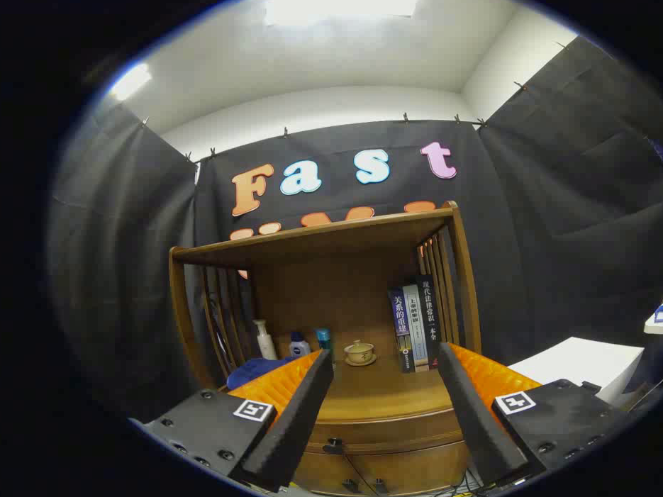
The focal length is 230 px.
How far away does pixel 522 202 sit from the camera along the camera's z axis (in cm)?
94.7

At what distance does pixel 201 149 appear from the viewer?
5.100ft

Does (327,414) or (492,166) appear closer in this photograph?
(327,414)

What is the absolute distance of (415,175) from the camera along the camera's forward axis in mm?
1153

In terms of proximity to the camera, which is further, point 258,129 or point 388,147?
point 258,129

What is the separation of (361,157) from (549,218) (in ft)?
3.595

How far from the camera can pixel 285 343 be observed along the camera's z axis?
71.1cm

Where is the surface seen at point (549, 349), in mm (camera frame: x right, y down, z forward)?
(763, 432, 474)

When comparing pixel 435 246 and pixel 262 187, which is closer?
pixel 435 246

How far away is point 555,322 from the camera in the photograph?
0.696 meters

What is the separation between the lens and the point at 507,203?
3.461ft

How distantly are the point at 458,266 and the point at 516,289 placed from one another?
3.332 feet

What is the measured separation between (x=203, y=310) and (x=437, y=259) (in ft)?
3.921

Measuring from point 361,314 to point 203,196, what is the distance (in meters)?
1.322

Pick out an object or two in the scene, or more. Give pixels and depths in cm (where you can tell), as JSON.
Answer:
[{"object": "saucer", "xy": [360, 364], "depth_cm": 57.8}, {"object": "dark knob", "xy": [333, 443]}, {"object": "drawer", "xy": [383, 438]}, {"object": "white pump bottle", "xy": [264, 339], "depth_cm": 64.2}, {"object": "white table", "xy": [581, 364]}, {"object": "teal container", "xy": [324, 339], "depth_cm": 61.3}]

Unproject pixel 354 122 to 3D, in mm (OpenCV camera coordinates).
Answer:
(112, -1067, 1475)

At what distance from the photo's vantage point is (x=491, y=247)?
101.9 cm

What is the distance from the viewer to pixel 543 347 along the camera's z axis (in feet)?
2.415
